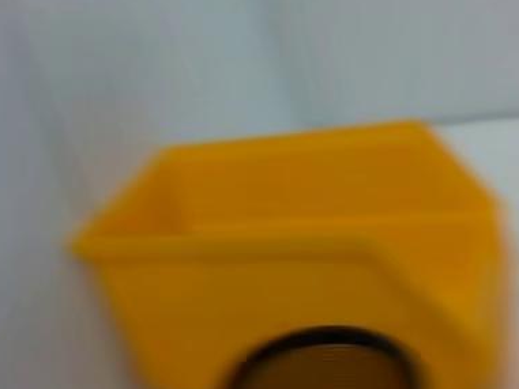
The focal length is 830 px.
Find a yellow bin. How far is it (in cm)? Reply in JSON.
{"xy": [239, 244], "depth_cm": 41.4}
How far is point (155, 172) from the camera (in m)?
0.551
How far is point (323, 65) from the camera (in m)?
0.788
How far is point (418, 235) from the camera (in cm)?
49.4
